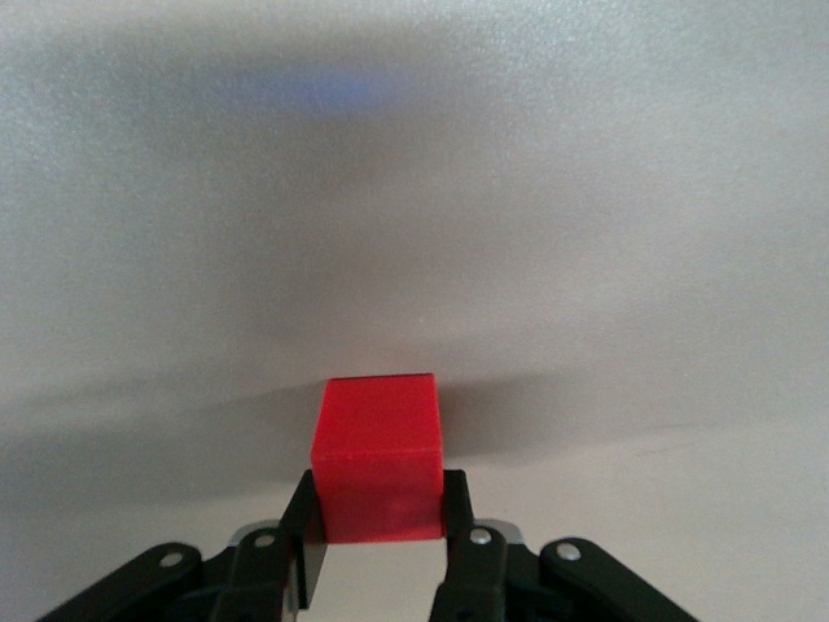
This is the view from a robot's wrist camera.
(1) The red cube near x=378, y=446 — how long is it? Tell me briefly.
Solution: Best guess, 1.9 inches.
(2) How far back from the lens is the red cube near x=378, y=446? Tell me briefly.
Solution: Estimated at 5.1 inches.
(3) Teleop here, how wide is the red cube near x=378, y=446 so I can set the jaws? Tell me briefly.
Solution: About 1.3 inches, judging by the image.
